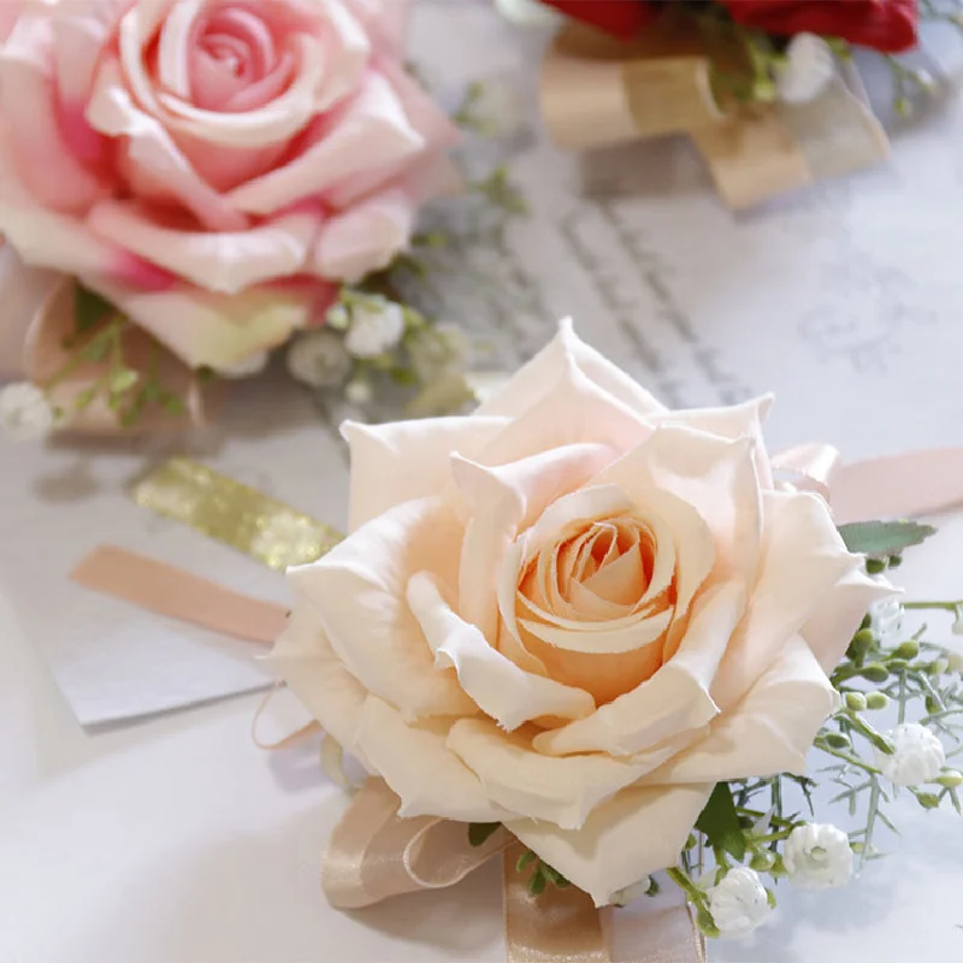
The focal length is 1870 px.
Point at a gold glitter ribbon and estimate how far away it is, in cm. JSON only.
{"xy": [234, 513], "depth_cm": 31.0}
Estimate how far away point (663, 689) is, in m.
0.230
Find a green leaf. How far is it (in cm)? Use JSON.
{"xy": [884, 537], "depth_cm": 26.2}
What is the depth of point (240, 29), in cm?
30.7
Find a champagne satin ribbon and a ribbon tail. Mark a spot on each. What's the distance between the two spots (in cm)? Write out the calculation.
Champagne satin ribbon: at (690, 106), depth ≈ 34.1 cm
Ribbon tail: at (178, 594), depth ≈ 29.8 cm
Offset across the image ≈ 12.2 cm
Depth offset = 34.1 - 29.8 = 4.3 cm
Straight-line distance = sqrt(offset across the image^2 + depth offset^2) = sqrt(12.2^2 + 4.3^2) = 12.9 cm
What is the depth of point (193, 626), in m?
0.296
